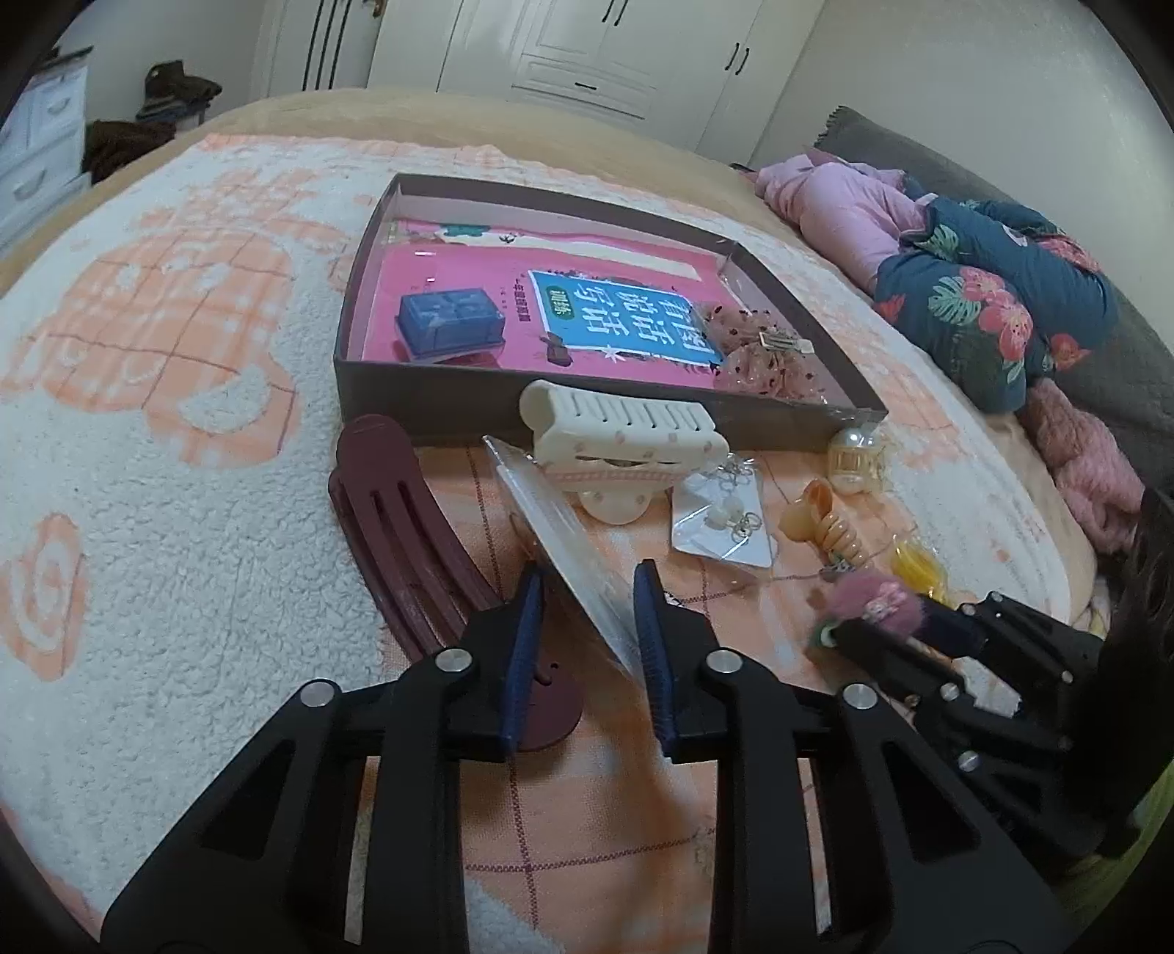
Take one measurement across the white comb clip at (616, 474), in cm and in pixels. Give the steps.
Physical size ≈ 4.6 cm
Edges: (609, 523), (628, 397)
Size in pixels = sqrt((628 - 609)^2 + (523 - 397)^2) = 127 px
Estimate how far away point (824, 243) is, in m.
0.775
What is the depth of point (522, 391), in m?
0.153
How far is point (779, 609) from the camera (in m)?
0.160
